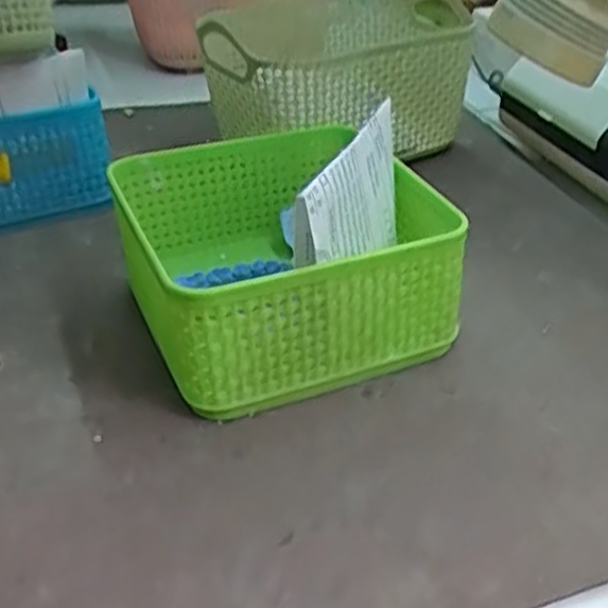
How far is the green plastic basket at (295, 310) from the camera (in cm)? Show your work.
Opposite edges: (129, 286), (467, 219)
True size ≈ 15.9 cm
Apparent size = √((467 − 129)² + (286 − 219)²) = 345 px
Focal length ≈ 800 px
Depth = focal length × true size ÷ apparent size = 800 × 15.9 ÷ 345 = 36.9 cm
